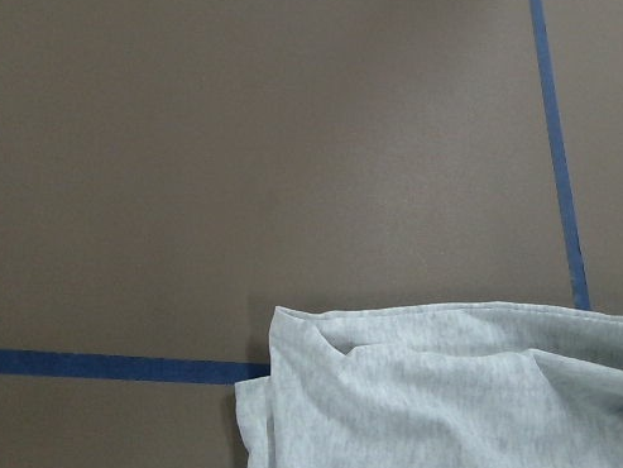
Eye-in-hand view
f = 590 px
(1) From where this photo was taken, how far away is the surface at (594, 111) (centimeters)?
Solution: That's 37.2 cm.
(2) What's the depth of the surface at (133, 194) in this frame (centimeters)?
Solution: 28.5 cm, roughly.
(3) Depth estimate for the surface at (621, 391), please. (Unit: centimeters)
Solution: Approximately 27.5 cm.
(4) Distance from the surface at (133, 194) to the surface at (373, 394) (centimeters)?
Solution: Around 14.6 cm.
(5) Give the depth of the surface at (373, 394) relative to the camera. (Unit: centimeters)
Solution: Estimated at 25.7 cm.
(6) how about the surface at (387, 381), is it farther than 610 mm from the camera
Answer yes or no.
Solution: No
